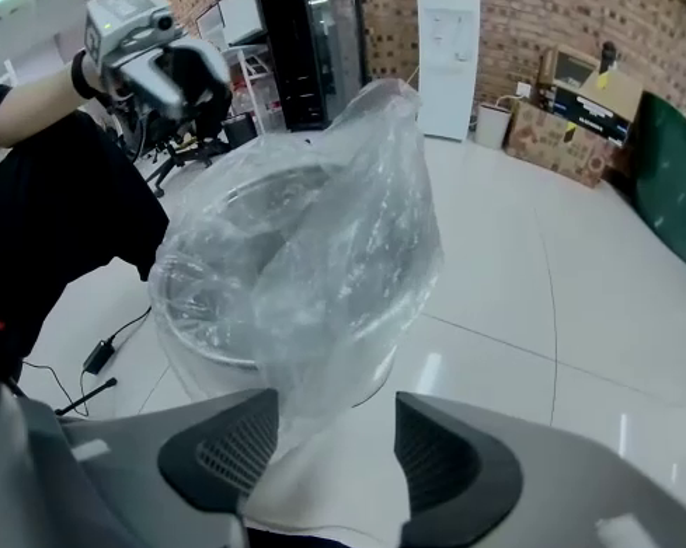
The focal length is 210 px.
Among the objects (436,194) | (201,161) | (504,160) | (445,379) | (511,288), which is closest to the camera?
(445,379)

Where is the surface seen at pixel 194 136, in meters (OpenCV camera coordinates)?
(-1.168, -1.122, 1.322)

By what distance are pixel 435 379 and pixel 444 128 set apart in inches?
52.11

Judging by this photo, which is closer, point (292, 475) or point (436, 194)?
point (292, 475)

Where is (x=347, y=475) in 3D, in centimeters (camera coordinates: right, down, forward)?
(0.9, 32.4, 25.6)

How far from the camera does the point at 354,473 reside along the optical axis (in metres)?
0.26

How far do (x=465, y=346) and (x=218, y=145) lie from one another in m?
1.95

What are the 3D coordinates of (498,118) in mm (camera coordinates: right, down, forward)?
(862, -876, 885)

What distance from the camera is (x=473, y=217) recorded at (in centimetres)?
61.6

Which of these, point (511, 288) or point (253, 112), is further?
point (253, 112)

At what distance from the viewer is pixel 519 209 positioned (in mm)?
635

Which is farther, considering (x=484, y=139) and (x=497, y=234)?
(x=484, y=139)

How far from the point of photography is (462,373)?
342 millimetres

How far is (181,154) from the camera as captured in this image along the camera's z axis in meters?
1.24

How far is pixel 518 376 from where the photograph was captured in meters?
0.32

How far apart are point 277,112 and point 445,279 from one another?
6.437 ft

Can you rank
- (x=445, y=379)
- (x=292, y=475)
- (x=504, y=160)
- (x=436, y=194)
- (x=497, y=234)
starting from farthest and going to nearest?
(x=504, y=160), (x=436, y=194), (x=497, y=234), (x=445, y=379), (x=292, y=475)

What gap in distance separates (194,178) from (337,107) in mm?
1097

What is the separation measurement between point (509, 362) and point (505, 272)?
240 mm

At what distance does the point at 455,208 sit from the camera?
0.66 meters

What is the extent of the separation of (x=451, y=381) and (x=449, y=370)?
0.02 meters

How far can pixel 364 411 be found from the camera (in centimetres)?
32.3

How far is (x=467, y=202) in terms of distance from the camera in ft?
2.21
